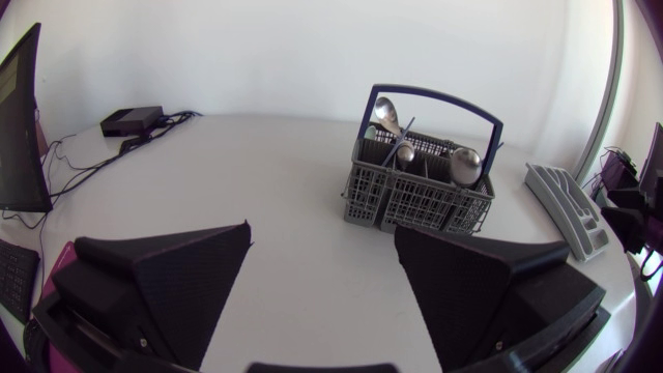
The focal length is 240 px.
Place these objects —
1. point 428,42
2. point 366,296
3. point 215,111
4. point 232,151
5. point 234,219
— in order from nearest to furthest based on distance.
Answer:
1. point 366,296
2. point 234,219
3. point 232,151
4. point 428,42
5. point 215,111

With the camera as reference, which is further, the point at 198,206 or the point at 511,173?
the point at 511,173

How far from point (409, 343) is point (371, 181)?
22.3cm

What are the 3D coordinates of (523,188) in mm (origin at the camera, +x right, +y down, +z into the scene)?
(582, 55, 491)

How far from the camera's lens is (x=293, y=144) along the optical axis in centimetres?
57.0

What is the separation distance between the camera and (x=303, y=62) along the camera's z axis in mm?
616

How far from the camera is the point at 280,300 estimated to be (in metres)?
0.256

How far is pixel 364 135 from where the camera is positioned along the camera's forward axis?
359 millimetres

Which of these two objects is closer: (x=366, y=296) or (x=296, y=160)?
(x=366, y=296)

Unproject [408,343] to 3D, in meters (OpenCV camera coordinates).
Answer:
(0.105, 0.210, 0.211)

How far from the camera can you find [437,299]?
2.54 inches

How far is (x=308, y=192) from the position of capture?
431mm

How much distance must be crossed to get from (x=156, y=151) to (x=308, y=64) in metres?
0.479

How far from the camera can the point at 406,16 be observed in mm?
527

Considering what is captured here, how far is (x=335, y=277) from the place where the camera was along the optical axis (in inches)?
11.51

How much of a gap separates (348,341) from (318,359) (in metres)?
0.041

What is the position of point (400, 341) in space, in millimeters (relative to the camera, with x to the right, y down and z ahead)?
(94, 206, 214)

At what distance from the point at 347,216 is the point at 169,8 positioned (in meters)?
0.773

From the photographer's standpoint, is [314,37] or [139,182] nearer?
[139,182]

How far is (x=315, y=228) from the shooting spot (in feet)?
1.187

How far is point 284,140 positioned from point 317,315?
0.430 m

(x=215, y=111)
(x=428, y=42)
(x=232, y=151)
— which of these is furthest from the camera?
(x=215, y=111)

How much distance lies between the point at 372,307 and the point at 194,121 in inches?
27.35
